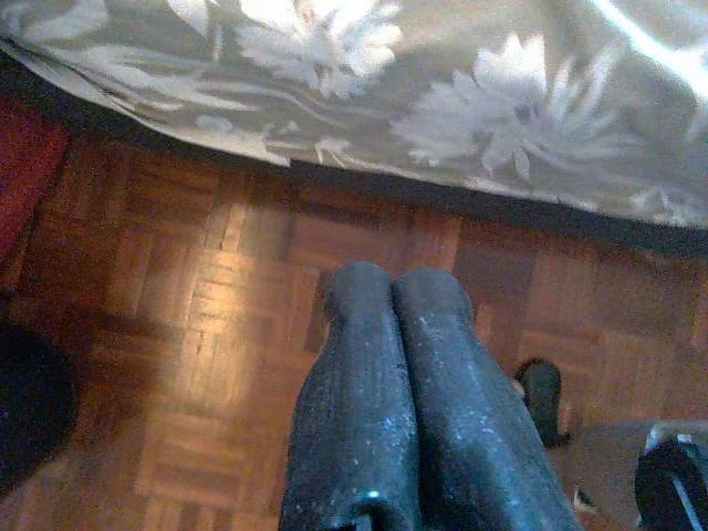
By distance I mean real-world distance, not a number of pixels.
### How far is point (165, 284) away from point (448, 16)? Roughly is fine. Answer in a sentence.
A string stretched from point (165, 284) to point (448, 16) would measure 564 millimetres.

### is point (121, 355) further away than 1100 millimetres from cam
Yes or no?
No.

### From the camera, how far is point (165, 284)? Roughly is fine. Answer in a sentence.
Relative to the camera, point (165, 284) sits at a depth of 668 millimetres.

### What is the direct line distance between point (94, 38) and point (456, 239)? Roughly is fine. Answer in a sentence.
Point (456, 239) lies at a distance from point (94, 38) of about 523 millimetres.

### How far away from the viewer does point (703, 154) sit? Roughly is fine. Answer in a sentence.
The distance between the lens and point (703, 154) is 293 millimetres.

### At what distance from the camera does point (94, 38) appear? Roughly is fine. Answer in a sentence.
The depth of point (94, 38) is 292 millimetres.

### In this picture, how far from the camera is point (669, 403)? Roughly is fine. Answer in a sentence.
In camera coordinates, point (669, 403) has a depth of 707 millimetres.

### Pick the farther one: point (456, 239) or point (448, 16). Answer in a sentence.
From the camera's viewpoint, the farther of point (456, 239) and point (448, 16) is point (456, 239).

